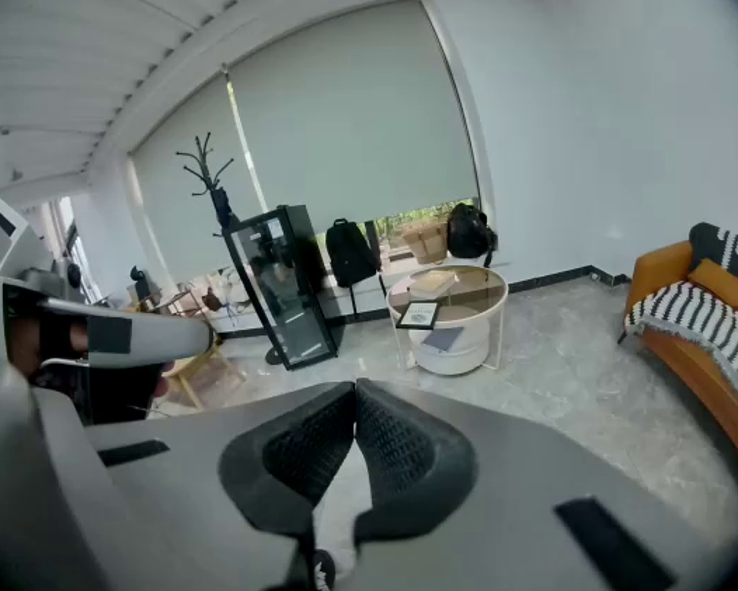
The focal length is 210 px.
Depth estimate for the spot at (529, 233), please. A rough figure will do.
About 5 ft.
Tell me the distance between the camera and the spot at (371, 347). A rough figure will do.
About 5 ft.
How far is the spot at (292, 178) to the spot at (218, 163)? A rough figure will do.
About 3 ft.
